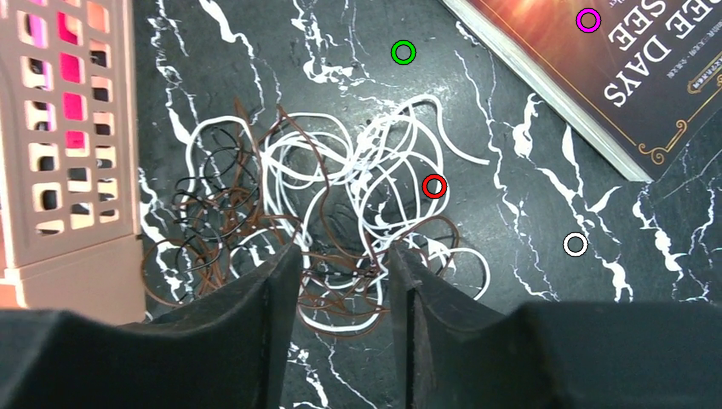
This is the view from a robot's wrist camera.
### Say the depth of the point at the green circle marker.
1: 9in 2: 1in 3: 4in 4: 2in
1

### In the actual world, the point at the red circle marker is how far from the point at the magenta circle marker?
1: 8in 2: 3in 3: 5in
3

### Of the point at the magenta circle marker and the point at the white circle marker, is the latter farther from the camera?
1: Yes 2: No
1

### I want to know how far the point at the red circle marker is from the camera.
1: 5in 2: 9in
2

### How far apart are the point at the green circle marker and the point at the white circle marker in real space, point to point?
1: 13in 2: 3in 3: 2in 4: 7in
4

